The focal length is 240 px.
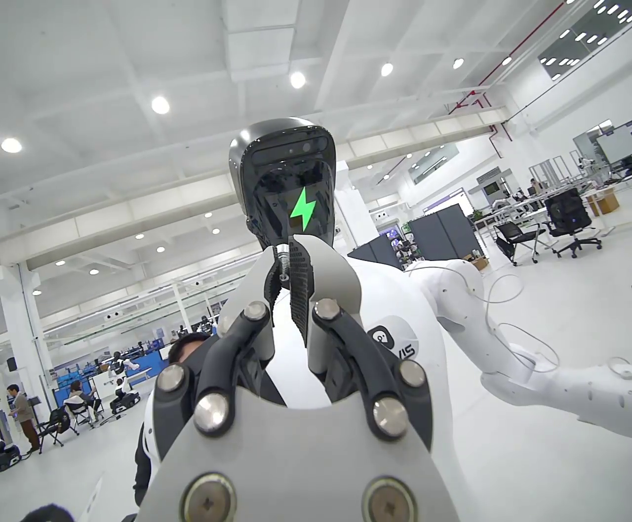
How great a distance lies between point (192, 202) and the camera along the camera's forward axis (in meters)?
4.834

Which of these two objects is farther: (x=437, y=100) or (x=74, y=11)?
(x=437, y=100)

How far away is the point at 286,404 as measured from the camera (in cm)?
28.1

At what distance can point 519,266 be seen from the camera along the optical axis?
348.0 centimetres

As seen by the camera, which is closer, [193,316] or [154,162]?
[154,162]

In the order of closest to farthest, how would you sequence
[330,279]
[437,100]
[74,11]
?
[330,279], [74,11], [437,100]

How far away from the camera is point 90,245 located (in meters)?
4.523

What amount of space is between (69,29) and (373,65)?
4.409 m

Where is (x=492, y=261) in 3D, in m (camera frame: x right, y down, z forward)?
(3.410, 0.146, 4.035)

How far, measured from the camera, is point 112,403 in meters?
4.333

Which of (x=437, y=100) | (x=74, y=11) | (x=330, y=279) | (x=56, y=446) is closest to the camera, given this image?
(x=330, y=279)

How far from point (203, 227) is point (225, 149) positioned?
251.5 centimetres

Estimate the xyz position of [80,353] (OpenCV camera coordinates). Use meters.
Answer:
(-5.340, 2.418, 5.530)

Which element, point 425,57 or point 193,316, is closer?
point 425,57

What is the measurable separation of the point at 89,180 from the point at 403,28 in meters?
5.988

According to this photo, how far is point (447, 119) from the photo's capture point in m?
6.335

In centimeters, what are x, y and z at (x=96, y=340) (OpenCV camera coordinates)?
(-510.1, 218.4, 576.5)

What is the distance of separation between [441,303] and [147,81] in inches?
170.14

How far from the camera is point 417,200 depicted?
20.917ft

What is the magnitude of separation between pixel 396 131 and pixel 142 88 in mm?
5698

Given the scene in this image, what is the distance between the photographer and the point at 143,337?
5991mm

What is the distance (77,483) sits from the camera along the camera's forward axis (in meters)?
2.370

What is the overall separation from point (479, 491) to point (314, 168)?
5.394ft
